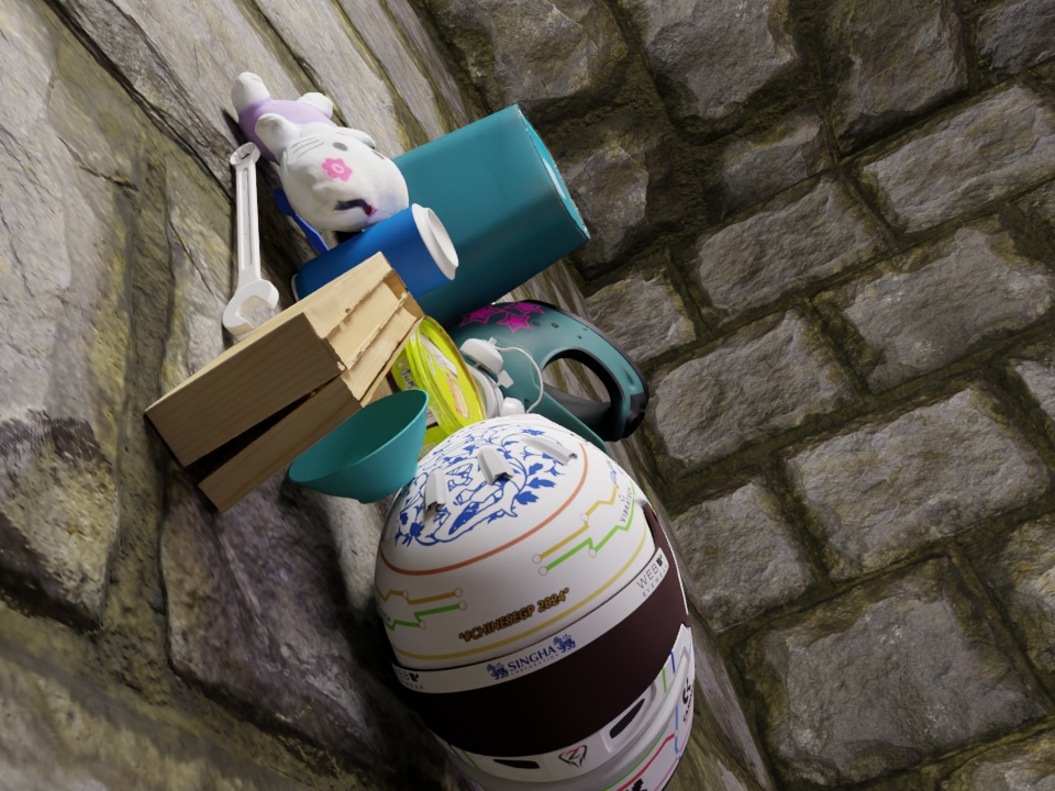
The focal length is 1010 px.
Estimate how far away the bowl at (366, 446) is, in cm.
76.5
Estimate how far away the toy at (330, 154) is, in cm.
98.4
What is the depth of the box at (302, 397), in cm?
72.6
